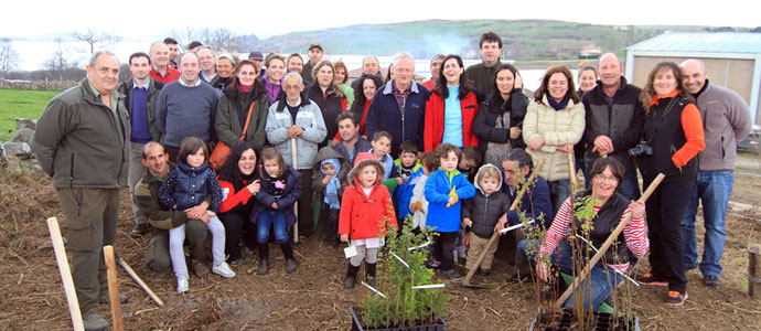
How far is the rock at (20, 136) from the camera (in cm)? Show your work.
Edge pixels: (11, 136), (32, 137)
Actual span ≈ 36.2 cm
Span in pixels = √((32 − 11)² + (137 − 136)²) = 21 px
Focal length ≈ 540 px
Depth = focal length × actual span ÷ span in pixels = 540 × 36.2 ÷ 21 = 930.9 cm
